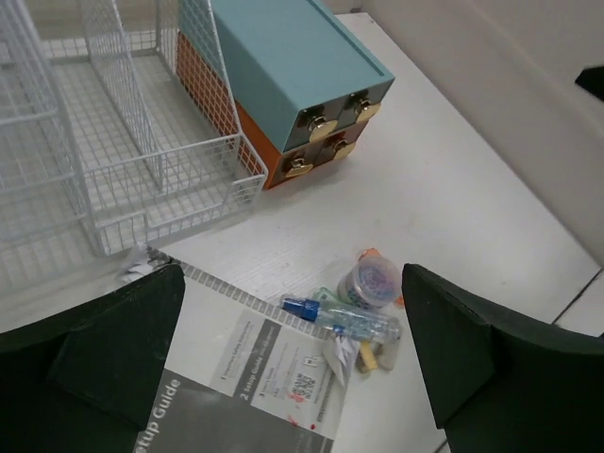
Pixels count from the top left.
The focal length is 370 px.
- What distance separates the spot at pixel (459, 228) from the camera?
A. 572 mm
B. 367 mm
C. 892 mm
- A
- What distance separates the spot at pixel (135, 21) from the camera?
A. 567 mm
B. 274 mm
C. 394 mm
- A
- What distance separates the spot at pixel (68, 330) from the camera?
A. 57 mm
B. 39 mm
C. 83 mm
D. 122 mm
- C
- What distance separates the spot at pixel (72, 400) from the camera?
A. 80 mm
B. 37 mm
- A
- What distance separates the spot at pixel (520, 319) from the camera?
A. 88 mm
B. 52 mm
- A
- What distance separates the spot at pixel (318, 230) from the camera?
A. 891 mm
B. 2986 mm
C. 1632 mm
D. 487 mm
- D
